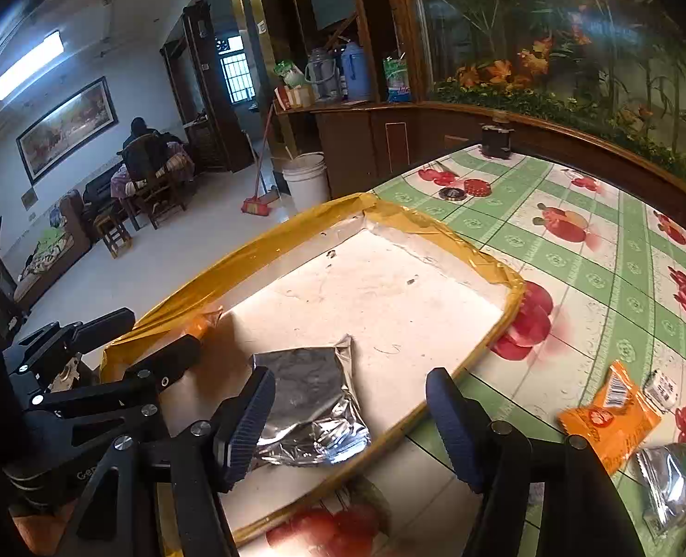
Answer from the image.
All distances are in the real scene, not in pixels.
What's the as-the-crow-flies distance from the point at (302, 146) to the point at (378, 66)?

89.7 centimetres.

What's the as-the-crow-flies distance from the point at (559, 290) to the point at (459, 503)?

19.1 centimetres.

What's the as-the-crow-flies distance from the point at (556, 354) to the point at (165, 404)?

29.7 centimetres.

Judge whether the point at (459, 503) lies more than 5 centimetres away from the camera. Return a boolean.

True

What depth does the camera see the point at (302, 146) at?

191.2 centimetres.

